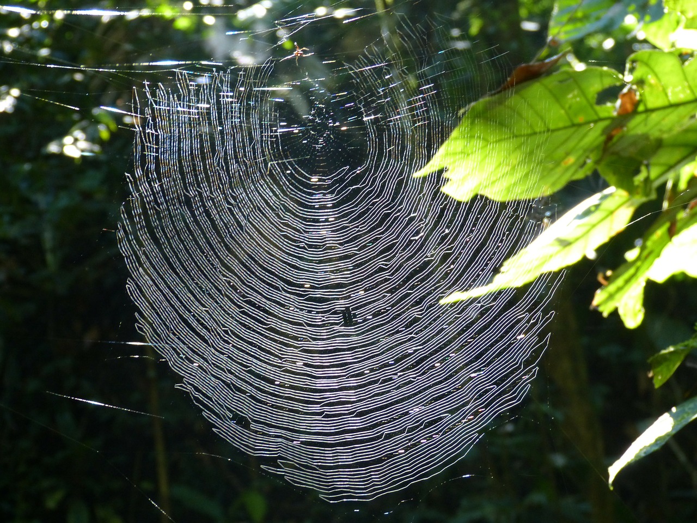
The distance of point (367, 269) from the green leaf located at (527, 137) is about 372 mm.
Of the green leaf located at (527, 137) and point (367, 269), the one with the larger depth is point (367, 269).
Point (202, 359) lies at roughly 929 mm from the camera.
